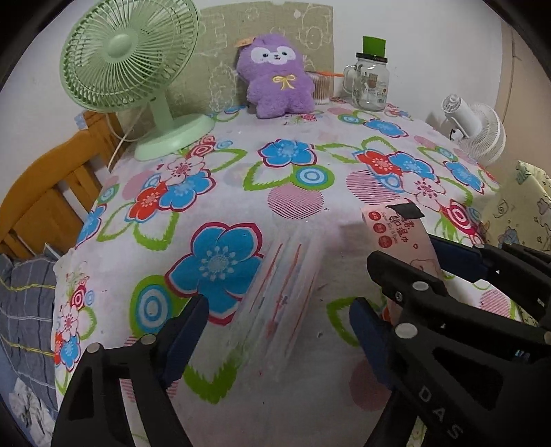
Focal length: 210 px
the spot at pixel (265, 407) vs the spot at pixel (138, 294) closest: The spot at pixel (265, 407).
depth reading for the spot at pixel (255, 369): 0.113m.
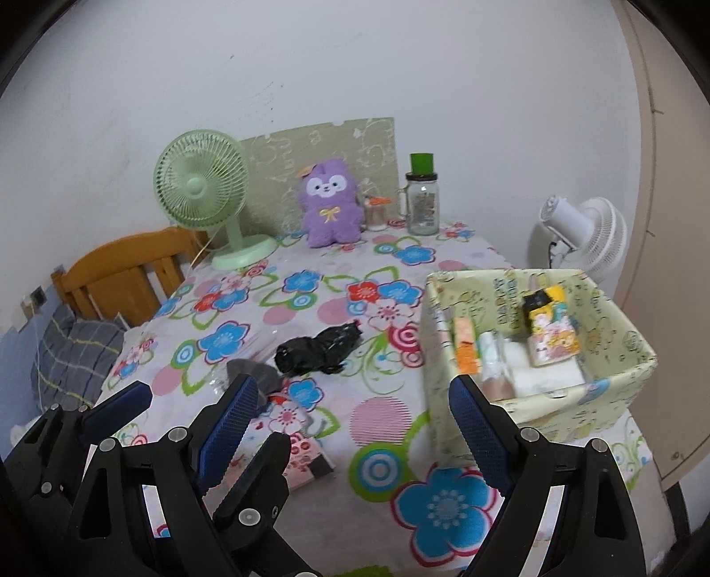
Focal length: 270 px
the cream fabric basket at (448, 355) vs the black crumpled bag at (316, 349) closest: The cream fabric basket.
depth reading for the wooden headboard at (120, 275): 0.717m.
